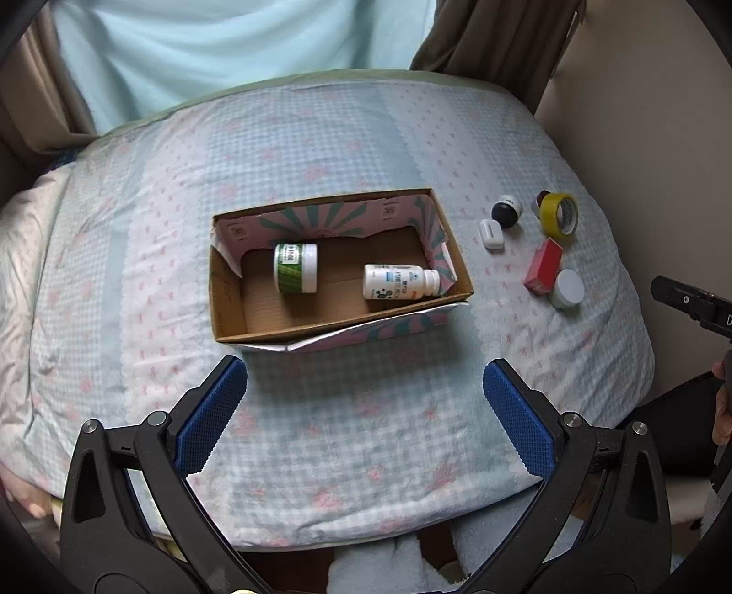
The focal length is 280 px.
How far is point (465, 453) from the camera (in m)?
0.335
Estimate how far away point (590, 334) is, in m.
0.415
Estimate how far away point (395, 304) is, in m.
0.419
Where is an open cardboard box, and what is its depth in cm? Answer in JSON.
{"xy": [228, 301], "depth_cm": 33.7}
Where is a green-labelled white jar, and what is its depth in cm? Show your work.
Pixel: (295, 267)
Endpoints: (295, 244), (295, 294)
Size in pixels = 294 - 244 = 50 px
Actual size ≈ 6.6 cm
Distance from the camera = focal length · actual size / size in pixels = 280 · 6.6 / 50 = 37.0 cm
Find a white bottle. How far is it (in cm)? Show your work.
Pixel: (399, 282)
Endpoints: (363, 282), (440, 283)
Size in pixels = √((440 - 363)² + (283 - 282)²) = 77 px
Actual size ≈ 11.2 cm
Distance from the camera = focal length · actual size / size in pixels = 280 · 11.2 / 77 = 40.7 cm
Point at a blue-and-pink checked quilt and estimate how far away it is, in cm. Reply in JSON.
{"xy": [320, 136], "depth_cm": 53.2}
